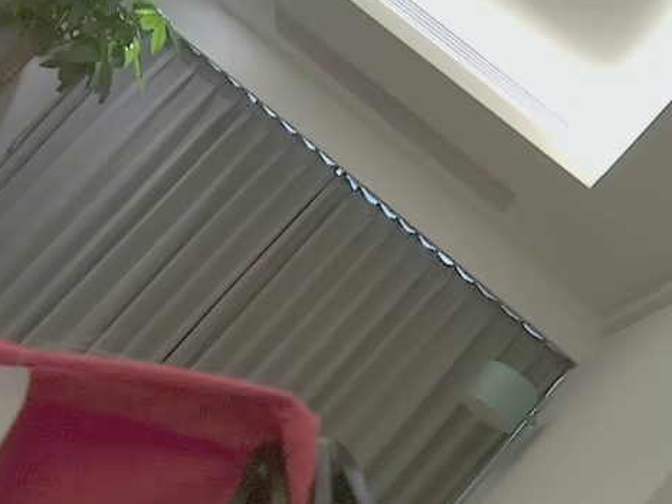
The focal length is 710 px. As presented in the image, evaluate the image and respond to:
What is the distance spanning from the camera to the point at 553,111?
2.910m

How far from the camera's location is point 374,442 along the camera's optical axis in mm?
3284

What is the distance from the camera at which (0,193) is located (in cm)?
365.7

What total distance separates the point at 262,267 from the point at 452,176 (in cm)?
101.3

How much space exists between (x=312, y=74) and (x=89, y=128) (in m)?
1.173

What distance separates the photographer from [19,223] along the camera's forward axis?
3612 millimetres

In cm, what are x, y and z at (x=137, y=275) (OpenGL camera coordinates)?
(-99.1, -11.6, -355.3)

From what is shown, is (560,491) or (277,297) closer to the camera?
(560,491)

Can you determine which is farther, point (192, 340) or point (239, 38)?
point (239, 38)

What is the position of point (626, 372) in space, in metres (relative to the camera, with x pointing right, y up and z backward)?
(1.032, -0.426, -2.540)

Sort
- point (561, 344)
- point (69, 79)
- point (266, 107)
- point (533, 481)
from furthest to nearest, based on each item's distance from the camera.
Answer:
point (266, 107), point (561, 344), point (69, 79), point (533, 481)

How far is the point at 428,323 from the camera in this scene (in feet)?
11.584

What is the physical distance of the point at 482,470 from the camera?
3.308 metres

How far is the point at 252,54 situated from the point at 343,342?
5.074 ft

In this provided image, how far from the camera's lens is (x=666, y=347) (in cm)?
236.9

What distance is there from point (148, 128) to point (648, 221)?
2.410 m

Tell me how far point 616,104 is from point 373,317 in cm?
142.0

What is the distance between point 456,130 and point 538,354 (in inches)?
44.83

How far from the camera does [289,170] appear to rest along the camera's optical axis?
3762 mm

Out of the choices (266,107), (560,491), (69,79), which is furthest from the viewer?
(266,107)

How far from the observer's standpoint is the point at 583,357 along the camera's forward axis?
3.418 meters

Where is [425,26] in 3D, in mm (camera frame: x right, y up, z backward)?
(342, 853, -3025)

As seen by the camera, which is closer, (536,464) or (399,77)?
(536,464)
